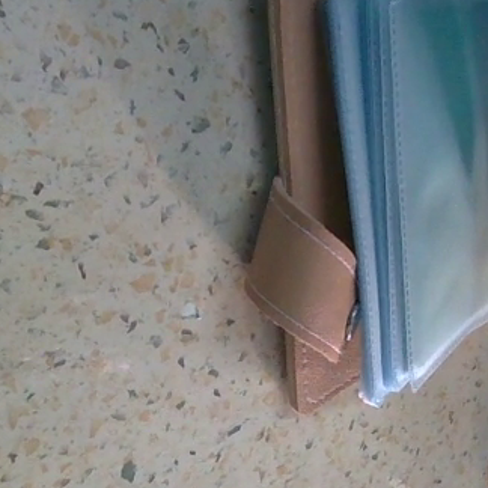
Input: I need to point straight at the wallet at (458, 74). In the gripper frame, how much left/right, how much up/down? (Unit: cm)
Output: 6.3 cm to the right and 4.4 cm up.
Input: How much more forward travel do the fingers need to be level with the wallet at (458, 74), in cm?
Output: About 7.9 cm.
